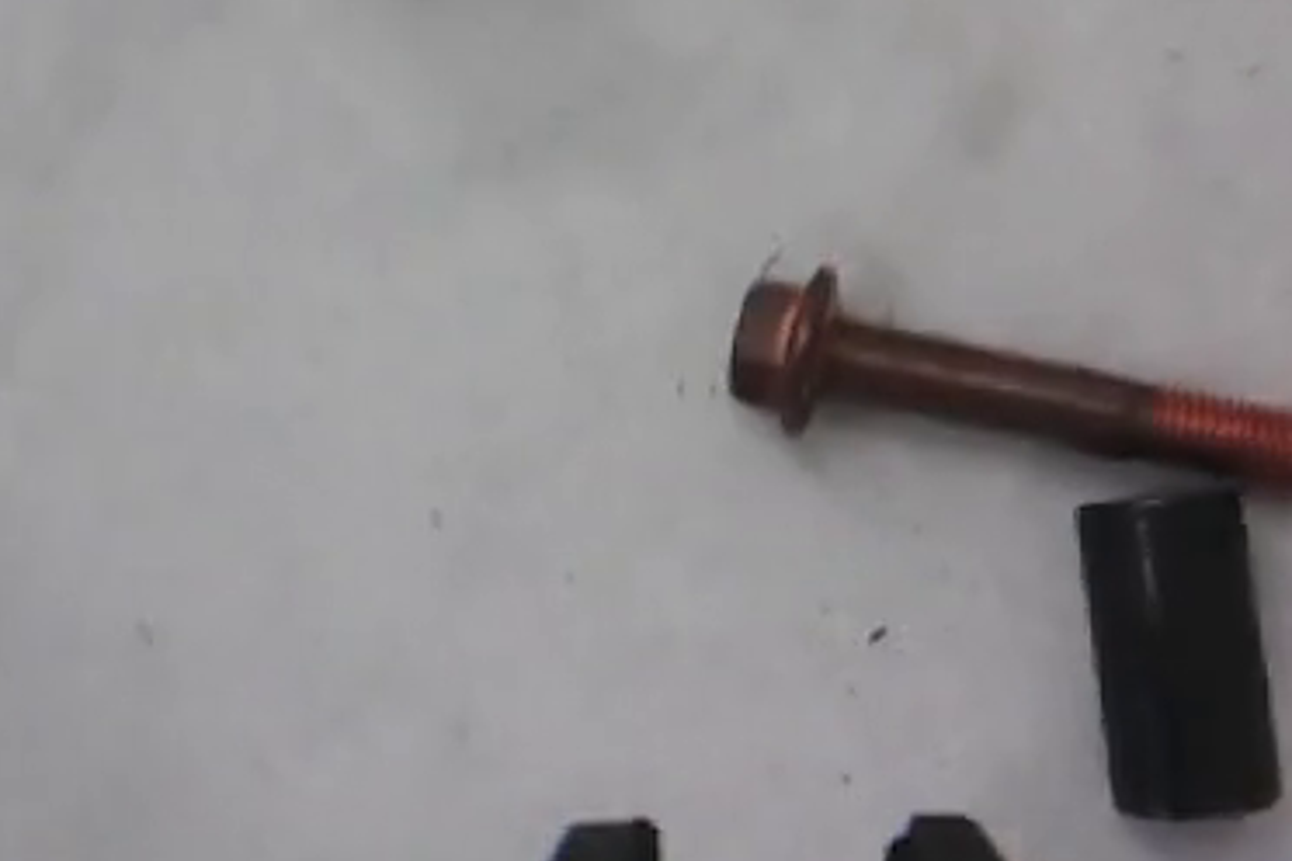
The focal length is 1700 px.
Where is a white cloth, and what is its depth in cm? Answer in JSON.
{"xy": [158, 189], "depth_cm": 21.9}
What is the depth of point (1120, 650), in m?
0.18
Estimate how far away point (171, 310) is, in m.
0.22
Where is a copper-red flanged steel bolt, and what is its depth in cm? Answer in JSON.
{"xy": [1057, 400], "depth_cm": 18.9}
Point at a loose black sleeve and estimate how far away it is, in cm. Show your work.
Location: (1175, 650)
Edges: (1157, 494), (1200, 817)
Size in pixels = √((1200 − 1157)² + (817 − 494)²) = 326 px
Real size ≈ 3.4 cm
Depth = focal length × real size / size in pixels = 1700 × 3.4 / 326 = 17.7 cm
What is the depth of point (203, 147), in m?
0.22
